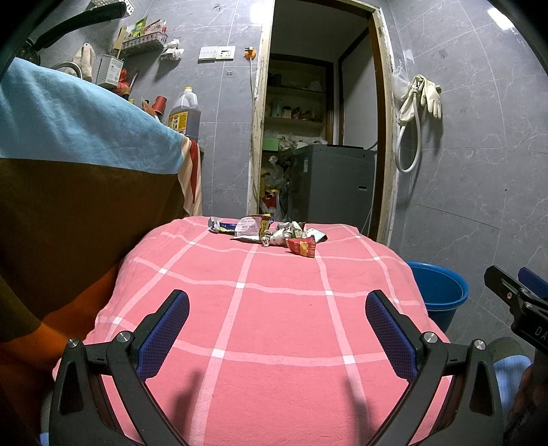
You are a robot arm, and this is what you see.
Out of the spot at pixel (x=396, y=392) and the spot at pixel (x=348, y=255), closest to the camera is the spot at pixel (x=396, y=392).
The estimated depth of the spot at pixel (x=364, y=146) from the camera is 59.3 inches.
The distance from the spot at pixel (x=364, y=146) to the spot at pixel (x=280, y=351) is 68.0 inches.
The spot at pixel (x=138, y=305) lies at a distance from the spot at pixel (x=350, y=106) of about 84.4 inches.
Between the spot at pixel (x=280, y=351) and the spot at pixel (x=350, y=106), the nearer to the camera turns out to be the spot at pixel (x=280, y=351).
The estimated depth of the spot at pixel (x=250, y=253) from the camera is 13.0 inches.
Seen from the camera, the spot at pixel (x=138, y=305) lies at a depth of 6.9 inches.
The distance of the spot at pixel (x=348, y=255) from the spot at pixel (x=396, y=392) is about 10.3 inches.
